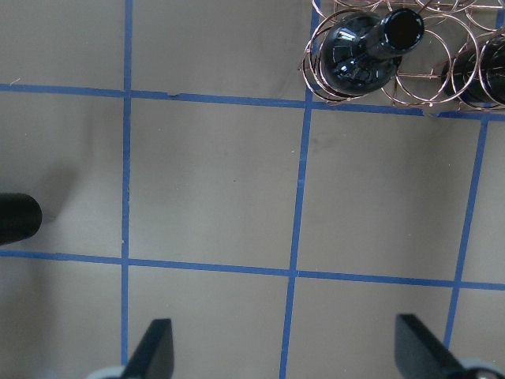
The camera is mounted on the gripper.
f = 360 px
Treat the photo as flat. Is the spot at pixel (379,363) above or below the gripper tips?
Below
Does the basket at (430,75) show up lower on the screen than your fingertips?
No
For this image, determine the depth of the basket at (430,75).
About 0.477 m
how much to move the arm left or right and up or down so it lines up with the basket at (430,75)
0.218 m right / 0.178 m up
